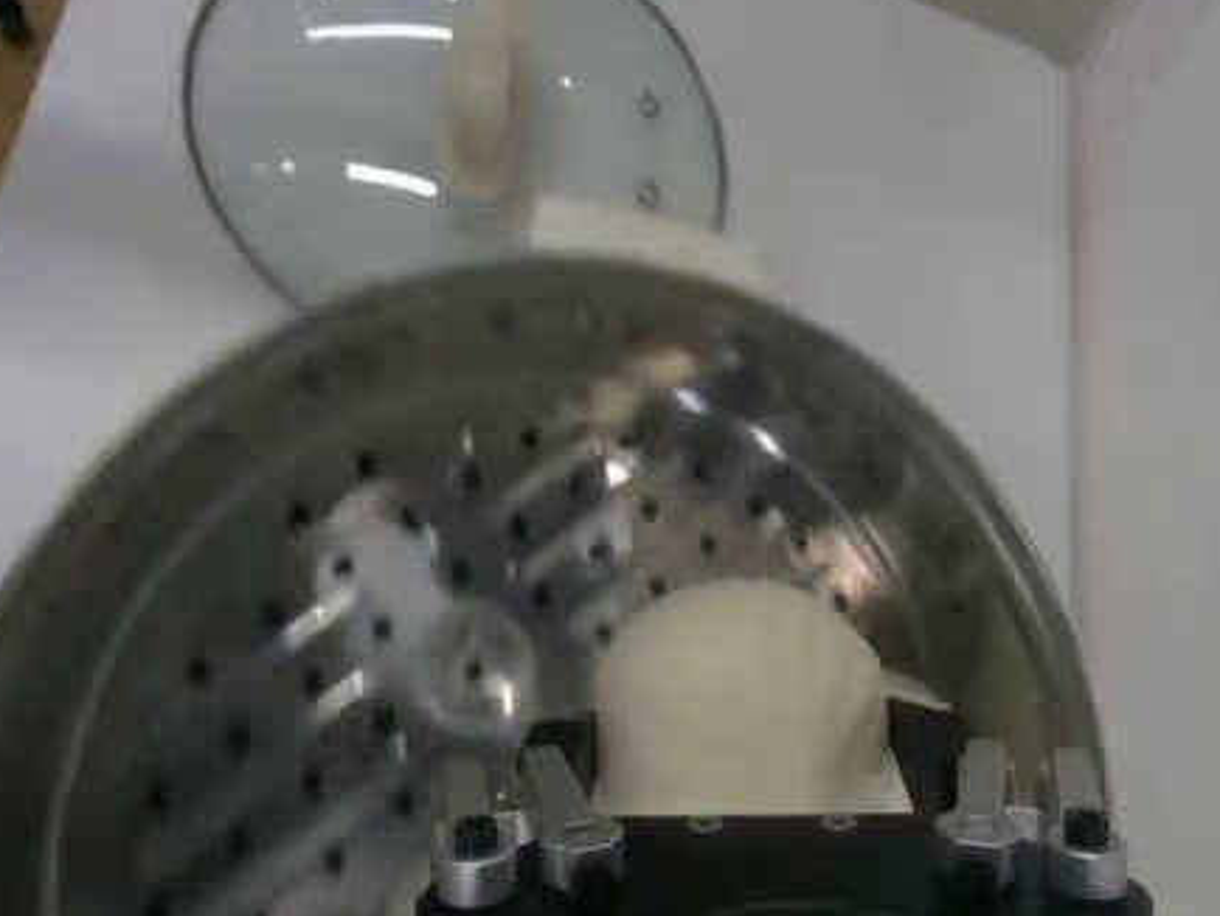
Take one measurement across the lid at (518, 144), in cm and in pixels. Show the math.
Physical span ≈ 28.6 cm
Opposite edges: (192, 144), (721, 144)
Apparent span = 721 - 192 = 529 px
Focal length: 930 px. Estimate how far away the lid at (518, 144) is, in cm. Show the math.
Distance from the camera = focal length · physical span / apparent span = 930 · 28.6 / 529 = 50.3 cm
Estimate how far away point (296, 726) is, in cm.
27.6
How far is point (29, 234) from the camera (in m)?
0.426
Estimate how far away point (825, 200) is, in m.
0.574
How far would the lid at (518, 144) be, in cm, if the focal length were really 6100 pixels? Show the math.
Distance from the camera = focal length · physical span / apparent span = 6100 · 28.6 / 529 = 329.8 cm
